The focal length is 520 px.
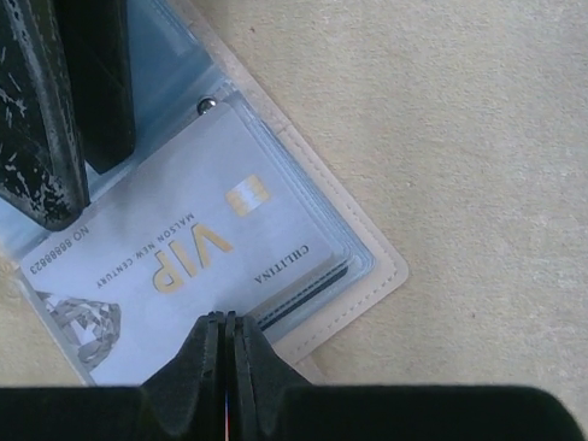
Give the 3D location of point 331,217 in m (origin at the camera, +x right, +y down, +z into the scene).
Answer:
(0.010, -0.001, 0.154)

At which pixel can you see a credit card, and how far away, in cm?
[190, 245], 15.4 cm

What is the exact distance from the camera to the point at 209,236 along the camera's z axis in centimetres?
15.3

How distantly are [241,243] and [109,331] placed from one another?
5.1 centimetres

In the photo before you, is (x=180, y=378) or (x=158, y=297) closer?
(x=180, y=378)

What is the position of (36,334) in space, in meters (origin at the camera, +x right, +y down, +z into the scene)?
(-0.091, 0.041, 0.177)

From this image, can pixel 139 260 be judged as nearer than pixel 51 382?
Yes

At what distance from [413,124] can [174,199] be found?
0.074 m

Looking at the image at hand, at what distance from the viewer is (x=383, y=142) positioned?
6.25 inches

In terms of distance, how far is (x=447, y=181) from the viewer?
0.521 ft

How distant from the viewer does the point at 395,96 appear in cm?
15.7

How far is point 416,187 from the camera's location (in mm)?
160

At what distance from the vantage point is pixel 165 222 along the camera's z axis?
0.155m

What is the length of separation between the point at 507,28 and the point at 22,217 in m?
0.159

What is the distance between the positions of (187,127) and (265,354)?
81 millimetres

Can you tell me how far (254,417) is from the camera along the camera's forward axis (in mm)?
40

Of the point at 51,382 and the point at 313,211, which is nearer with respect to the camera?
the point at 313,211

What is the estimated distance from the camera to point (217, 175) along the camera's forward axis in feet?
0.499
